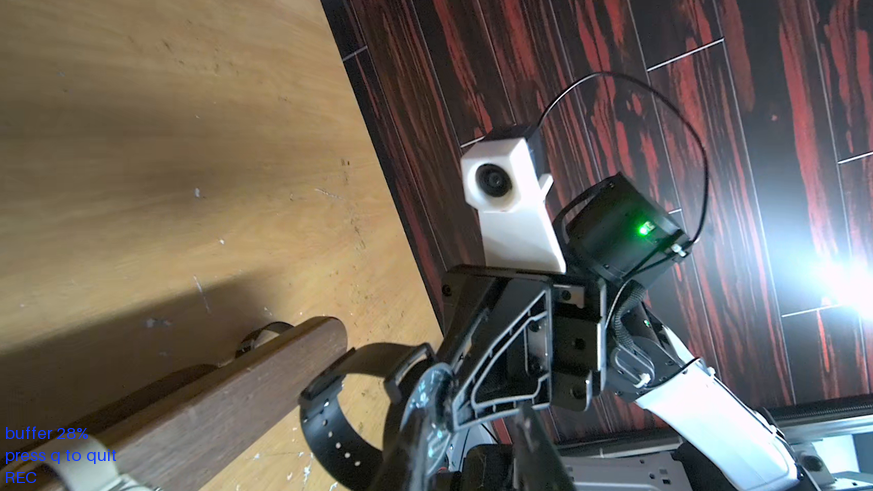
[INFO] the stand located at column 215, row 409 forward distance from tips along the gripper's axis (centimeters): 7.2
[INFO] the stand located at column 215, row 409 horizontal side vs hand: left
